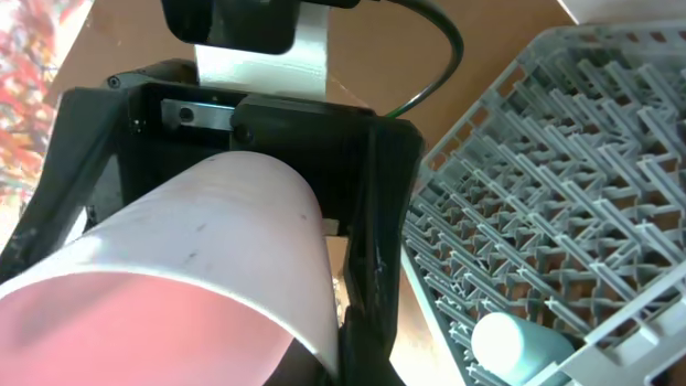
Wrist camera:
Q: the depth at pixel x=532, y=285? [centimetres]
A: 46.6 cm.
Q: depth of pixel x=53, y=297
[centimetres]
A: 8.0 cm.
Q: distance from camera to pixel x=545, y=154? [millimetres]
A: 581 mm.
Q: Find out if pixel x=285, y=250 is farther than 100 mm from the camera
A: No.
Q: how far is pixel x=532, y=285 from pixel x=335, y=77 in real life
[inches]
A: 21.4 in.
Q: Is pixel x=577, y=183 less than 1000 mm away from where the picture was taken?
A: Yes.
